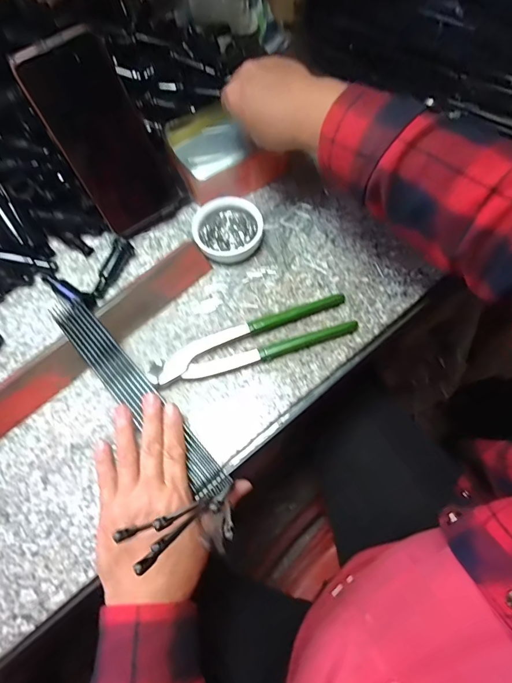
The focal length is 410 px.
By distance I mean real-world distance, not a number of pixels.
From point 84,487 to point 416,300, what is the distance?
35.5 centimetres

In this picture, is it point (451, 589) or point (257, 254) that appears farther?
point (257, 254)

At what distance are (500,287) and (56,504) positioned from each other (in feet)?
1.268

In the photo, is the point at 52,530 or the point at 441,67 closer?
the point at 52,530

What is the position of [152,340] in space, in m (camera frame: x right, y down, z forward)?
(-0.103, -0.001, 0.403)

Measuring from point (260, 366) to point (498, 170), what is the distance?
236 millimetres

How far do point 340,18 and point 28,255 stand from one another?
1.479ft

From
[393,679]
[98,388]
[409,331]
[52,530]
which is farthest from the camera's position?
[409,331]

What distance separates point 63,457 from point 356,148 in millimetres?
353

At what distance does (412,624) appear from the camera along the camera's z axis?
25.7 centimetres

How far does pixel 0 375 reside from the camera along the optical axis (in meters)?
0.398

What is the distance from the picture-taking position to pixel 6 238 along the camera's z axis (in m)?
0.410

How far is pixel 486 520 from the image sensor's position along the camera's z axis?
0.820 ft

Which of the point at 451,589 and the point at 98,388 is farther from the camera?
the point at 98,388

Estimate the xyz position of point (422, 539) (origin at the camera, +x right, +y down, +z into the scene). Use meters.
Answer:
(0.151, 0.179, 0.369)

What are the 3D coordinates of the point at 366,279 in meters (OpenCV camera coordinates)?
(0.114, -0.063, 0.419)

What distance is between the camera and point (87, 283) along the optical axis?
0.436 m

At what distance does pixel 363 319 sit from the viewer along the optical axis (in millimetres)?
400

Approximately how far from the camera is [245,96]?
362mm

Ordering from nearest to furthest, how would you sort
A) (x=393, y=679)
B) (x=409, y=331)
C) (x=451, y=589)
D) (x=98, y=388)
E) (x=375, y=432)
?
(x=393, y=679) < (x=451, y=589) < (x=98, y=388) < (x=375, y=432) < (x=409, y=331)

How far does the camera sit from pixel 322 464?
1.831 feet

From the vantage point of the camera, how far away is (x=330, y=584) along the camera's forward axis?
0.438m

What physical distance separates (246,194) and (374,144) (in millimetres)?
199
